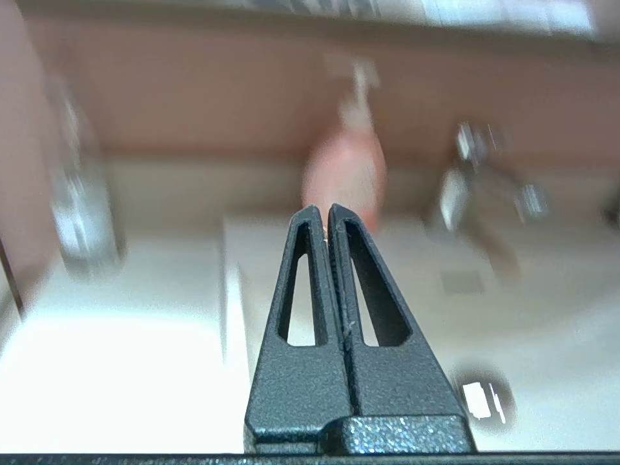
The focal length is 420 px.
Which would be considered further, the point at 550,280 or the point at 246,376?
the point at 550,280

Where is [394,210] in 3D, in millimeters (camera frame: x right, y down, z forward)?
(120, -31, 614)

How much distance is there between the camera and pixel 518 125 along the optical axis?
0.574 meters

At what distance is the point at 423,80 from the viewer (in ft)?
1.718

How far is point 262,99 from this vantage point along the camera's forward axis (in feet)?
1.688

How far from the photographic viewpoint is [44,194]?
0.530 meters

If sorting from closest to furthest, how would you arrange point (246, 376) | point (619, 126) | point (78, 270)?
point (246, 376)
point (78, 270)
point (619, 126)

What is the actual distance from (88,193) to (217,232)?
7.30 inches

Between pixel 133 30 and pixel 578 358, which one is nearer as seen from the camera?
pixel 133 30

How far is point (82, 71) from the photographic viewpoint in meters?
0.465

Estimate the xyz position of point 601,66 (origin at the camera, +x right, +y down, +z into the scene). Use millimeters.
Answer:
(365, -208, 547)

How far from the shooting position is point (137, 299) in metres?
0.503

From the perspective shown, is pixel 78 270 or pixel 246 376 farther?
pixel 78 270

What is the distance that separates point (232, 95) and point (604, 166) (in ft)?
1.743

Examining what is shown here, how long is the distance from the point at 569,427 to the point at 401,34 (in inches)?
18.80

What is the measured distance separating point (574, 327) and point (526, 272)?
0.109 metres

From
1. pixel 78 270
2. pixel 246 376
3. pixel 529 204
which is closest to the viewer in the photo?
pixel 246 376

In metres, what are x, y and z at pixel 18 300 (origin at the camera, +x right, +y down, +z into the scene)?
(-0.360, 0.084, 0.492)

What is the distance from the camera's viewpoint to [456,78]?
1.737 feet

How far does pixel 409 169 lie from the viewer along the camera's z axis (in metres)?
0.581

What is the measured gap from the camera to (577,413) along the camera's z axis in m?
0.493

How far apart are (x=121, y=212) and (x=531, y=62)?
0.564 meters

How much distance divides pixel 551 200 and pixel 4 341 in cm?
74.6
